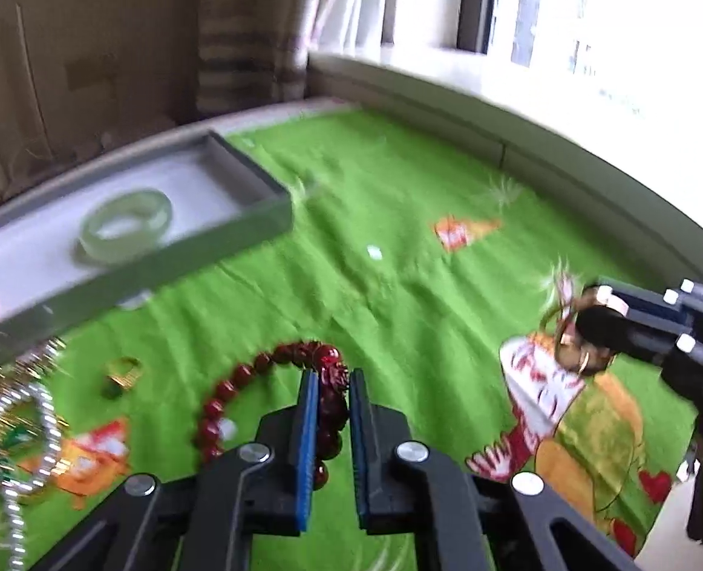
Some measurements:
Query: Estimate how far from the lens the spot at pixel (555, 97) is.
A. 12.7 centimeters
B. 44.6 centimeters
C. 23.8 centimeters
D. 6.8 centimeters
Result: B. 44.6 centimeters
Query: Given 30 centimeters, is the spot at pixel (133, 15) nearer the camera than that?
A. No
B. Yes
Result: A. No
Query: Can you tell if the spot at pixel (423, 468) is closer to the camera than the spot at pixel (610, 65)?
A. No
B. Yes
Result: B. Yes
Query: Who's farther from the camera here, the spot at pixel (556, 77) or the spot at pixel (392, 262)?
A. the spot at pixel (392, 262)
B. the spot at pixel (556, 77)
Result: B. the spot at pixel (556, 77)
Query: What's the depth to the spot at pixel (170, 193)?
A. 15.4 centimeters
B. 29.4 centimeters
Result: B. 29.4 centimeters
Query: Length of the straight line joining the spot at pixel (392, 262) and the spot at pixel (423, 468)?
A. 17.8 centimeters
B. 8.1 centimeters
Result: A. 17.8 centimeters
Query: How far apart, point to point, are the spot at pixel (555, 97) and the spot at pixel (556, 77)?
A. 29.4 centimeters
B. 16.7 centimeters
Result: A. 29.4 centimeters
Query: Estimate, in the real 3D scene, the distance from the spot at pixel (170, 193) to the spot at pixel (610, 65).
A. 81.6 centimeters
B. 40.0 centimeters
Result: A. 81.6 centimeters
